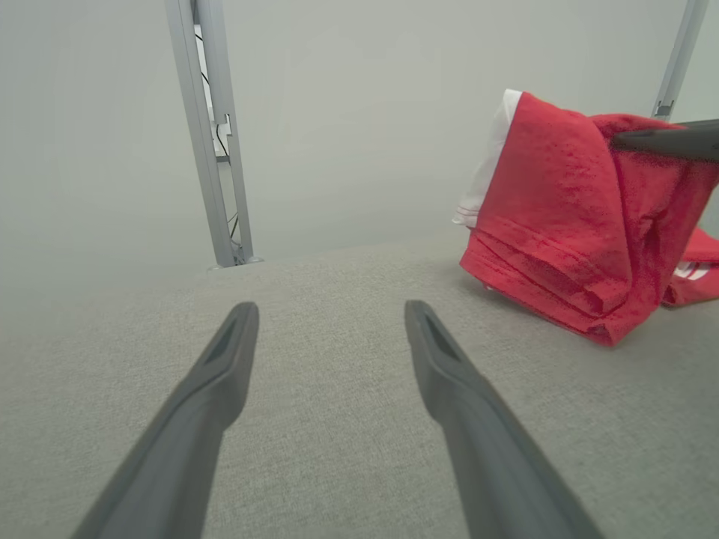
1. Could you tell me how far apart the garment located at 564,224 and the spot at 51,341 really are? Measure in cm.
41.3
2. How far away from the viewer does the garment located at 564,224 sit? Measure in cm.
28.4
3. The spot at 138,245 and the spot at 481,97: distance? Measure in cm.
69.1
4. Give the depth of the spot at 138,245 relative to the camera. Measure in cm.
60.8
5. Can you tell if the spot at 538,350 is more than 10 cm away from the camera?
Yes.
